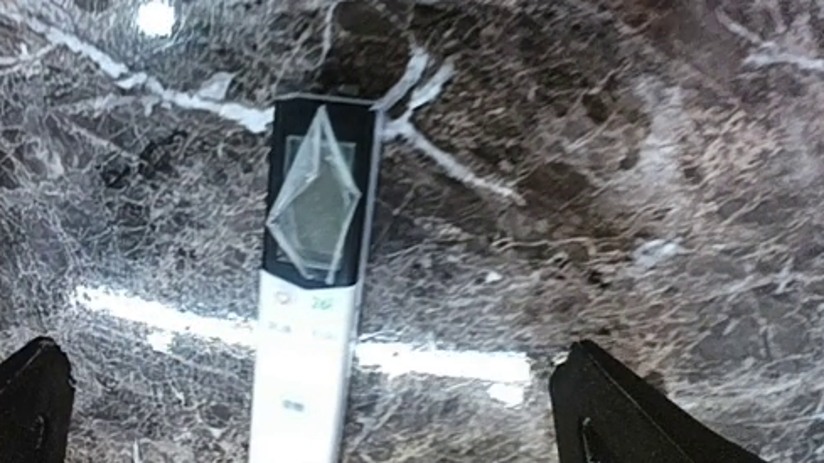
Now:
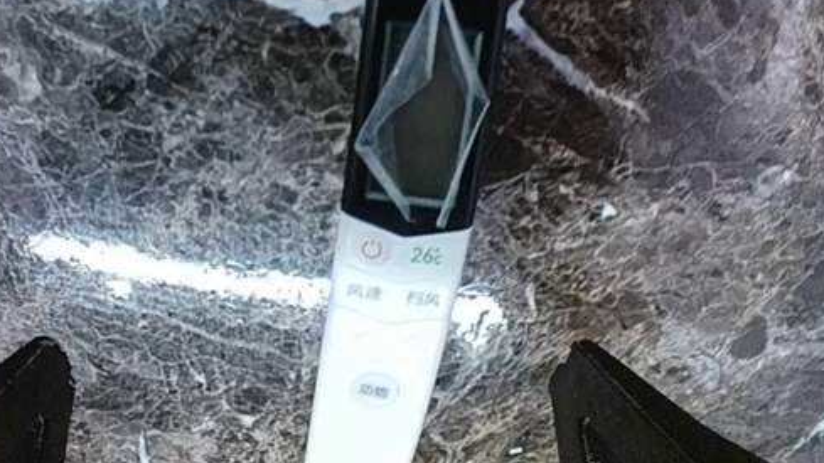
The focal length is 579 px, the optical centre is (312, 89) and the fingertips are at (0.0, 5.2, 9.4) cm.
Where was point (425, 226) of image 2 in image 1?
[319, 282]
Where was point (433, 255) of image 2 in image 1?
[327, 303]
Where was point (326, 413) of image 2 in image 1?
[259, 422]
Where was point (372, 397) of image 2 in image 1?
[292, 410]
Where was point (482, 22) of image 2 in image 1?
[355, 136]
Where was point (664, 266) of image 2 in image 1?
[550, 324]
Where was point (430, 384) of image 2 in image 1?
[339, 405]
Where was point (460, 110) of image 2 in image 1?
[340, 199]
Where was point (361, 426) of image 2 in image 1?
[287, 434]
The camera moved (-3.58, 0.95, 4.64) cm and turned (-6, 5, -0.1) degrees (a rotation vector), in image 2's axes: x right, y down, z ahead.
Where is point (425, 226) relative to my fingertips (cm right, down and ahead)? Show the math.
Same point in image 1: (319, 282)
Lens distortion: small
With the camera's turn undone = (319, 282) rotated by (6, -5, 0.1) degrees = (269, 217)
Parallax in x = 269 - 425 = -156 px
Pixels from centre = 269 - 312 = -43 px
Depth = (focal length * move right - pixels from centre * move ahead) / parallax = (579 * (-3.58) - (-43) * 4.64) / (-156) = (-2072.82 - (-199.52)) / (-156) = -1873.3 / (-156) = 12.0 cm
Right of the camera = (x - centre x) * depth / focal length = (425 - 312) * 12.0 / 579 = 2.3 cm
Down from the camera = (y - centre y) * depth / focal length = (226 - 89) * 12.0 / 579 = 2.8 cm
Offset = (right, down, depth) - fingertips = (2.3, 2.8, 12.0) - (0.0, 5.2, 9.4) = (2.3, -2.4, 2.6) cm
Between the fingers? no
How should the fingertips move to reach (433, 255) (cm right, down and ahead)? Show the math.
Same point in image 1: (327, 303)
Lens distortion: small
With the camera's turn undone = (327, 303) rotated by (6, -5, 0.1) degrees = (276, 237)
Parallax in x = 276 - 433 = -157 px
Pixels from centre = 276 - 312 = -36 px
Depth = (focal length * move right - pixels from centre * move ahead) / parallax = (579 * (-3.58) - (-36) * 4.64) / (-157) = (-2072.82 - (-167.04)) / (-157) = -1905.78 / (-157) = 12.1 cm
Right of the camera: about 2.7 cm
Down from the camera: about 3.6 cm
Offset = (right, down, depth) - fingertips = (2.7, 3.6, 12.1) - (0.0, 5.2, 9.4) = (2.7, -1.6, 2.7) cm
Between the fingers? no
